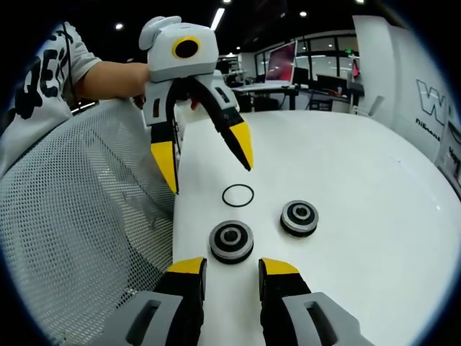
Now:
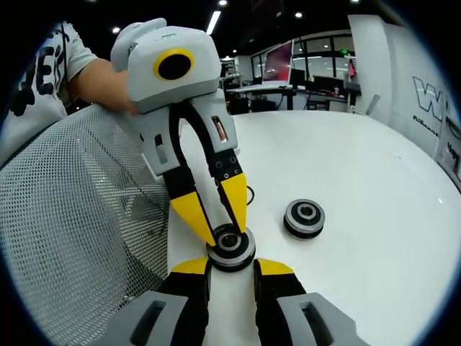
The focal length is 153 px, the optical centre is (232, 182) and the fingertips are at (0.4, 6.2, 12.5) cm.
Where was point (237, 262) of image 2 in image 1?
[236, 255]
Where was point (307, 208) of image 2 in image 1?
[302, 209]
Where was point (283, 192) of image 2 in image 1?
[280, 192]
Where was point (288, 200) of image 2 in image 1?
[284, 201]
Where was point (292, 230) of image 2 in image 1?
[288, 229]
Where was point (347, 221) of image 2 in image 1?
[341, 222]
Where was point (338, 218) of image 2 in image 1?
[332, 218]
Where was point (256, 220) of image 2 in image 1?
[254, 218]
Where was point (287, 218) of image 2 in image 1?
[283, 218]
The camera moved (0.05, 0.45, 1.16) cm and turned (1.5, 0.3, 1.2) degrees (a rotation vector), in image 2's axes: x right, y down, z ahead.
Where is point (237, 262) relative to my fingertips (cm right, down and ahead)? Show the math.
Match in image 1: (236, 255)
Lens distortion: small
With the camera's turn undone = (236, 255) rotated by (-1.5, -0.3, -1.2) degrees = (237, 260)
Disparity in y = 260 − 262 = -2 px, too small to triangulate
Estimated depth ≈ 11.1 cm
Right of the camera ≈ 0.4 cm
Down from the camera ≈ 6.4 cm
From the fingertips = (right, down, depth) − fingertips = (0.4, 6.4, 11.1) − (0.4, 6.2, 12.5) = (0.0, 0.2, -1.4) cm
Between the fingers? yes
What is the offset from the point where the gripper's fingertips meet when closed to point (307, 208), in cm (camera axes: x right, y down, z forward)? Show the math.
Match in image 1: (302, 209)
Lens distortion: small
With the camera's turn undone = (302, 209) rotated by (-1.5, -0.3, -1.2) degrees = (302, 212)
Disparity in x = 302 − 307 = -5 px, too small to triangulate
Estimated depth ≈ 13.8 cm
Right of the camera ≈ 7.5 cm
Down from the camera ≈ 2.6 cm
From the fingertips = (right, down, depth) − fingertips = (7.5, 2.6, 13.8) − (0.4, 6.2, 12.5) = (7.1, -3.6, 1.3) cm
Between the fingers? no
